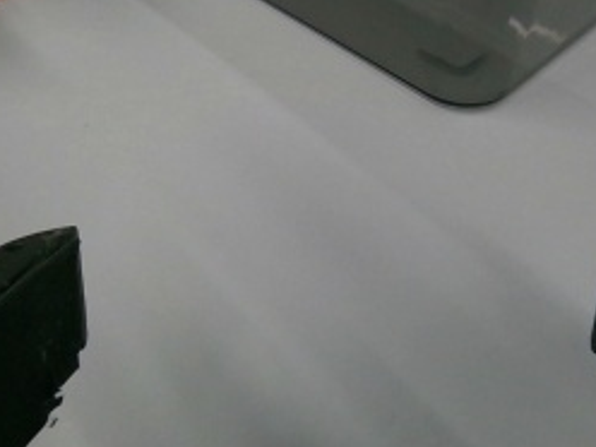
- Which of the spot at x=308, y=304 and the spot at x=128, y=90 is at the front, depth-wise?
[A] the spot at x=308, y=304 [B] the spot at x=128, y=90
- [A] the spot at x=308, y=304
- Which is farther out, the spot at x=181, y=118 or the spot at x=85, y=440?
[A] the spot at x=85, y=440 [B] the spot at x=181, y=118
- [B] the spot at x=181, y=118
- Tell me how far into the scene the spot at x=573, y=203 sits, measured from the camera.
[A] 16.9 cm [B] 30.6 cm
- [A] 16.9 cm
- Please determine how far apart the spot at x=308, y=304 and the spot at x=85, y=440 are.
[A] 3.3 cm [B] 30.5 cm [C] 7.0 cm [D] 14.6 cm
- [C] 7.0 cm
- Tell me how far into the scene the spot at x=541, y=219 sits, measured from the camera.
[A] 11.8 cm [B] 23.5 cm [C] 33.1 cm [D] 16.6 cm
- [D] 16.6 cm
- distance from camera to the spot at x=255, y=167?
[A] 8.9 cm [B] 18.5 cm
- [B] 18.5 cm
